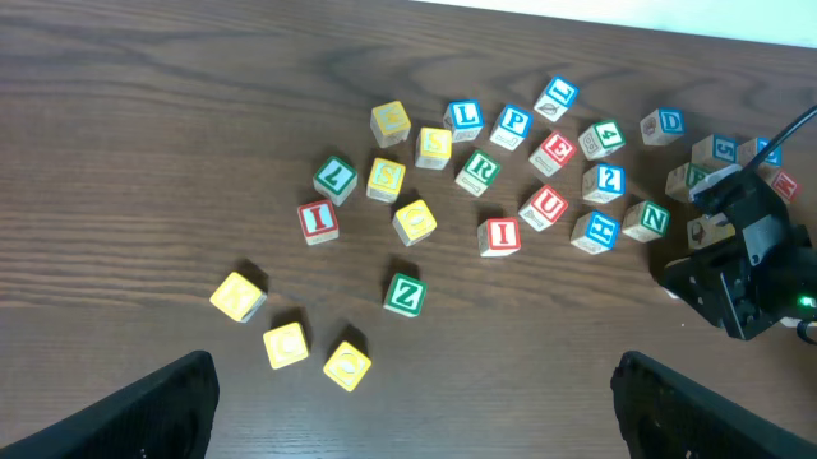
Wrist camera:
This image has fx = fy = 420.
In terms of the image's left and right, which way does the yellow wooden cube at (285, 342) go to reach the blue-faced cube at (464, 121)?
Right.
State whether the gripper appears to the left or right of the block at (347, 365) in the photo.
Right.
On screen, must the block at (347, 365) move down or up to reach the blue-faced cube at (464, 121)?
Up.
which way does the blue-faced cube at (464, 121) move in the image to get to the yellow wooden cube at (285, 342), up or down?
Down.
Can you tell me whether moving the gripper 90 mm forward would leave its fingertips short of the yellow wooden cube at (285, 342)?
Yes.
